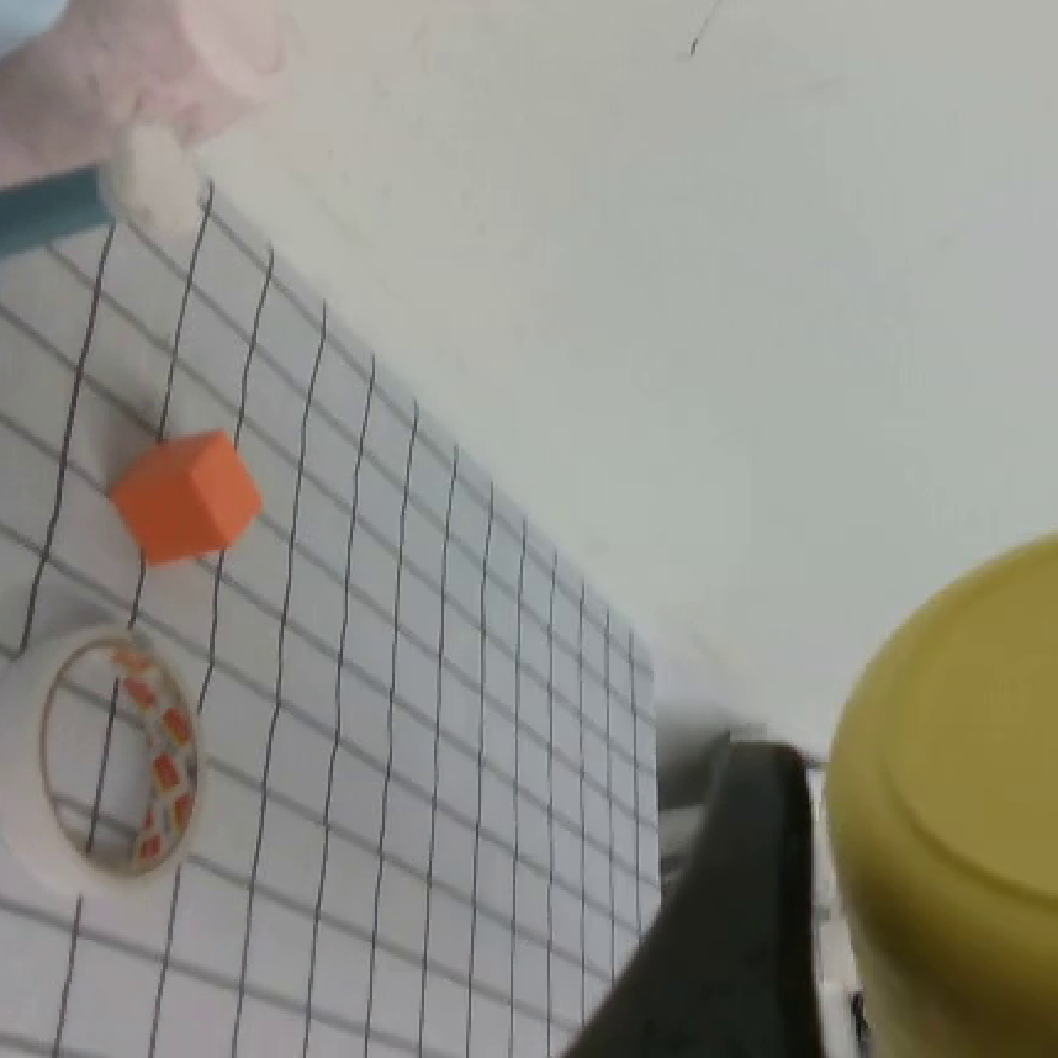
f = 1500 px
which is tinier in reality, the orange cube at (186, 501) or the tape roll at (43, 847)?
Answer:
the orange cube
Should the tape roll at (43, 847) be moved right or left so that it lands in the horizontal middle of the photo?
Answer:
right
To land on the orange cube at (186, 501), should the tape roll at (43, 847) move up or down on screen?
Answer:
up
